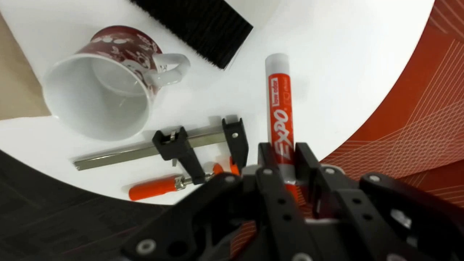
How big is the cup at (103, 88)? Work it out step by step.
Actual span ≈ 12.5 cm
Endpoints: (72, 128), (146, 34)
Apparent span = √((146 − 72)² + (128 − 34)²) = 120 px
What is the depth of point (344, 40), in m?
0.313
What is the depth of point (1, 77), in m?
0.309
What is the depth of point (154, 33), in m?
0.295
